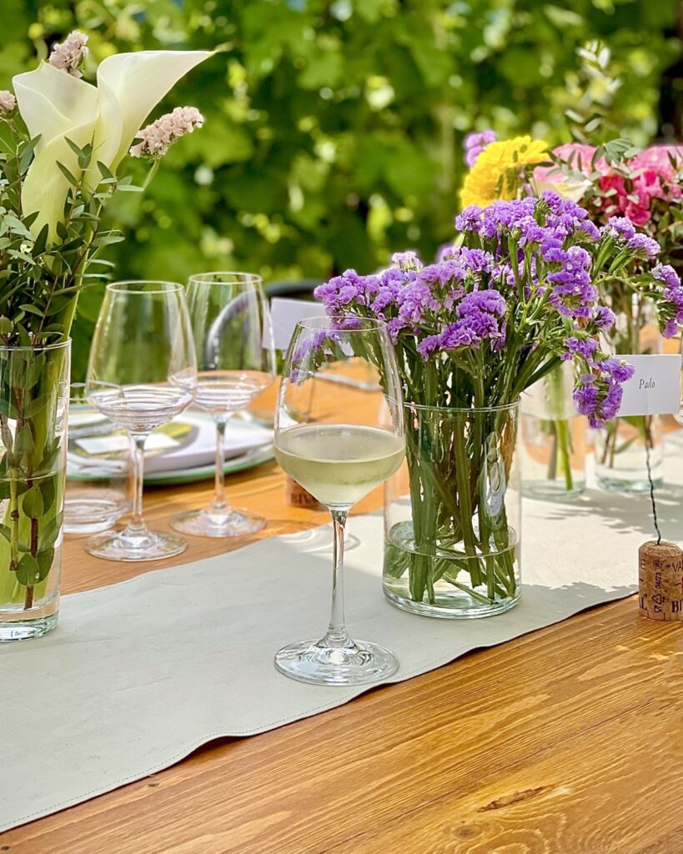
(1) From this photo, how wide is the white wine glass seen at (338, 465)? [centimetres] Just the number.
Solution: 7
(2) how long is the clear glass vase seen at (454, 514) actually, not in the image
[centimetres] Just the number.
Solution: 14
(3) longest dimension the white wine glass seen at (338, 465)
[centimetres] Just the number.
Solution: 22
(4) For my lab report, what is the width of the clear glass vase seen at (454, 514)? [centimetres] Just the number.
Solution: 9
